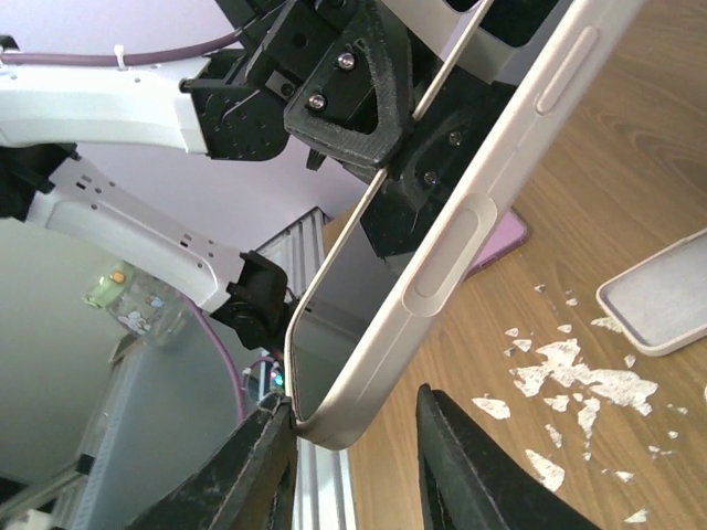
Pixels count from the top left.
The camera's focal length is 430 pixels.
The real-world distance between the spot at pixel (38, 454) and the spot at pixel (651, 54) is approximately 1.592 m.
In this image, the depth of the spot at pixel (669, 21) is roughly 0.538 m.
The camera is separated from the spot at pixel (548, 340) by 0.377 m.
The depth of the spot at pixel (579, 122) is 0.524 m.
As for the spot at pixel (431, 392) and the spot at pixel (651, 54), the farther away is the spot at pixel (651, 54).
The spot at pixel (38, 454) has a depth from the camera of 1.173 m.
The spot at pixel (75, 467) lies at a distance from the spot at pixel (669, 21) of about 1.072 m.
